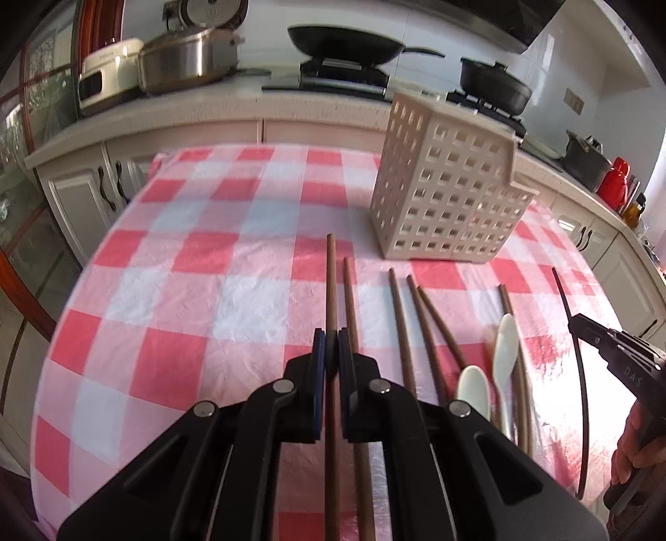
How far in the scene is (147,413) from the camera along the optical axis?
0.395 feet

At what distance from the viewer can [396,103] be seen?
0.186m

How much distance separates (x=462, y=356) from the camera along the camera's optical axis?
0.586ft

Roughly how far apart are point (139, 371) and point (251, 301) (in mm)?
107

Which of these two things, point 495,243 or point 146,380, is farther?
point 495,243

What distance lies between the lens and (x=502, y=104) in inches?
19.02

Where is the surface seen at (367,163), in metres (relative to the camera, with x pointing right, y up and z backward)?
(0.058, 0.183, -0.394)

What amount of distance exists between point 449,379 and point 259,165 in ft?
1.186

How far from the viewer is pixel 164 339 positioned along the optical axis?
0.159m

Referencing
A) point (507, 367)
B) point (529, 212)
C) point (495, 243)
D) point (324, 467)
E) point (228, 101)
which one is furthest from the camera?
point (529, 212)

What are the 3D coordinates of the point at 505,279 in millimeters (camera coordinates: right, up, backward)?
(204, -6, -253)

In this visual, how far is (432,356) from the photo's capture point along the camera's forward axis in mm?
177

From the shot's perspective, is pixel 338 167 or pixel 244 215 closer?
pixel 244 215

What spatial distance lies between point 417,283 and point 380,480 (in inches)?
6.67

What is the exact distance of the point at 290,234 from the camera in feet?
0.823

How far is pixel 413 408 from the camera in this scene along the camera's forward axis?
0.204 ft

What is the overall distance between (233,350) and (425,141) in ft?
0.644

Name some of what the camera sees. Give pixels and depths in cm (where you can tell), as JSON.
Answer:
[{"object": "perforated beige utensil basket", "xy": [449, 183], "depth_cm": 17.8}, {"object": "black wok", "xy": [346, 42]}, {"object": "steel pot", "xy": [184, 58]}, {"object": "brown chopstick", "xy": [331, 283]}, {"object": "checked tablecloth", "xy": [200, 291], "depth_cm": 19.2}]
